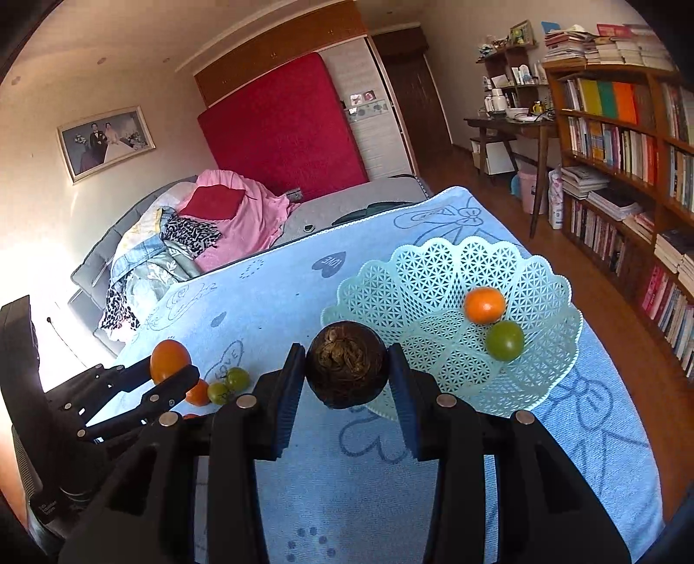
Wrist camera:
Query: Depth check: which is nearer the camera, point column 432, row 128 or point column 557, row 398?
Result: point column 557, row 398
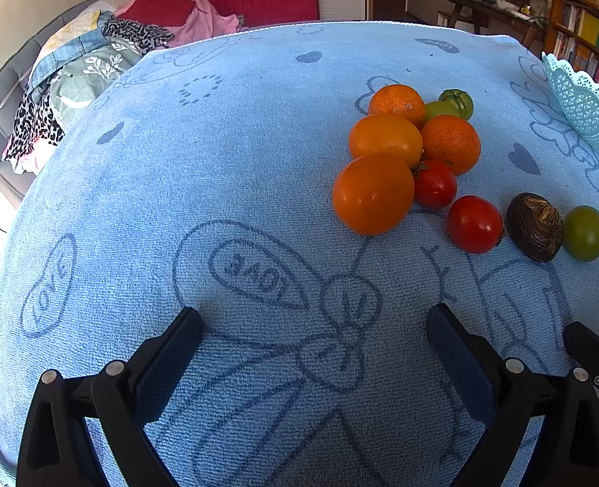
Query: Depth check: which is nearer the camera, point column 229, row 258 or point column 473, row 115?
Result: point column 229, row 258
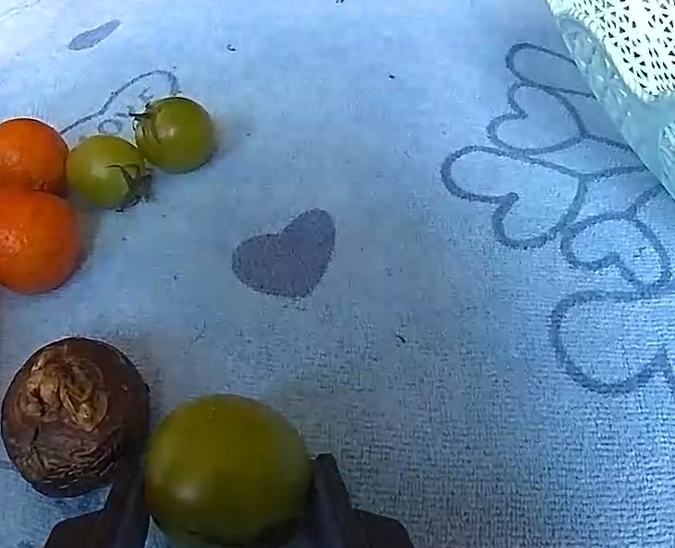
Query: Depth check: which is nearer the camera, point column 29, row 79 or point column 515, row 482?
Result: point column 515, row 482
